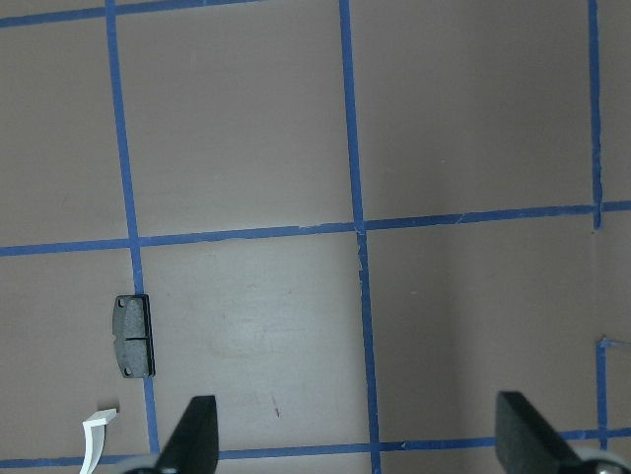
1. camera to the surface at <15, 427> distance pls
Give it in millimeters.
That's 508 millimeters.
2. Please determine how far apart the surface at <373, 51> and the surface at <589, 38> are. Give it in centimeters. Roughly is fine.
About 21 centimeters, straight-line.
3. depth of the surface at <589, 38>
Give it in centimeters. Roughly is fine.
That's 45 centimeters.
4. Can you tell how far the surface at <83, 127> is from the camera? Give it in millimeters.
It's roughly 479 millimeters from the lens.
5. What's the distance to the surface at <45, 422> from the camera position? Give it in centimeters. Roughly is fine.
I'd say 51 centimeters.
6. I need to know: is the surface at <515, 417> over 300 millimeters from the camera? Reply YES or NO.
NO
